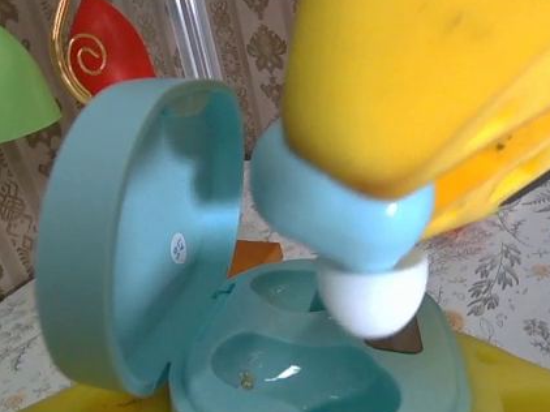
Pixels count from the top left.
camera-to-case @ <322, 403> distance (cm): 6.6
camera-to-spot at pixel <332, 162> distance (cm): 4.9
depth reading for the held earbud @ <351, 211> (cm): 5.0
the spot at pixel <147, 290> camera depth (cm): 7.4
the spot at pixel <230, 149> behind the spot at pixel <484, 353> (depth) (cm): 2.1
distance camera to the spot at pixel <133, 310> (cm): 6.8
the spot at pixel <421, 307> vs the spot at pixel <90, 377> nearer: spot at pixel <90, 377>
